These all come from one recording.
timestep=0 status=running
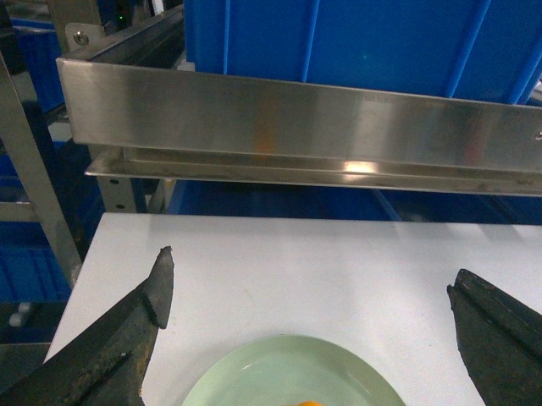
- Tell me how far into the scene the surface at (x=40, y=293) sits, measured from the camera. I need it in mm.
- 806 mm
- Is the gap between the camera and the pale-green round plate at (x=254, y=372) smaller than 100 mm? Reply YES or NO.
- NO
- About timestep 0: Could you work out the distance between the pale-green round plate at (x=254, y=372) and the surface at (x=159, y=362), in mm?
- 78 mm
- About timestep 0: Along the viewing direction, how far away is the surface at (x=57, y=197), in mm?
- 470 mm
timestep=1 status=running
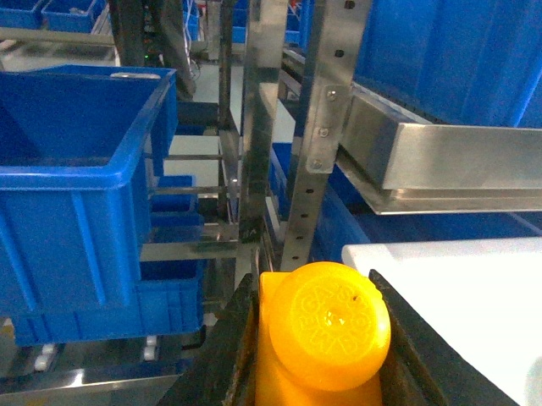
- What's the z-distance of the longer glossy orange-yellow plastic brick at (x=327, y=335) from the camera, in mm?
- 68 mm
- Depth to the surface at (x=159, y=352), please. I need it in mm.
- 856 mm
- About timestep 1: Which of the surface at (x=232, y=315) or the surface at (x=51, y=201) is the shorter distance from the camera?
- the surface at (x=232, y=315)
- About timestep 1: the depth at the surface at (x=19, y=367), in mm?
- 755 mm
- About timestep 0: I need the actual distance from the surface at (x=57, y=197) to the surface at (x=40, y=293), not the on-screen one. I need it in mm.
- 474 mm
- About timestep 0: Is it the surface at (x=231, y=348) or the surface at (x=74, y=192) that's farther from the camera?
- the surface at (x=74, y=192)
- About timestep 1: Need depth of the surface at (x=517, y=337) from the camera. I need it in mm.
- 365 mm
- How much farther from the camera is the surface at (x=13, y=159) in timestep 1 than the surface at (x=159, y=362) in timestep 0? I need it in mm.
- 364 mm
